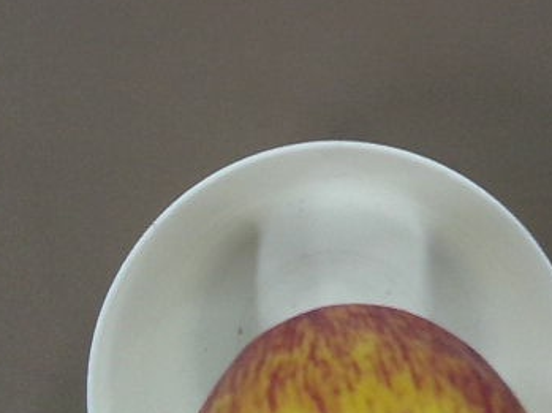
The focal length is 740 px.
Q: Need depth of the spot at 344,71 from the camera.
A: The depth is 22.6 cm.
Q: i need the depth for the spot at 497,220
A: The depth is 18.3 cm.
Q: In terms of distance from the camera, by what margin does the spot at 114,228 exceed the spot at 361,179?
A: 3.8 cm farther.
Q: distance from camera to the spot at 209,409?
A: That's 14.6 cm.
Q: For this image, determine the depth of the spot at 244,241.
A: 20.6 cm.
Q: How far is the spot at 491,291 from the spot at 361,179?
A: Close to 4.5 cm.
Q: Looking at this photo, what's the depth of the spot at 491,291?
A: It's roughly 19.5 cm from the lens.
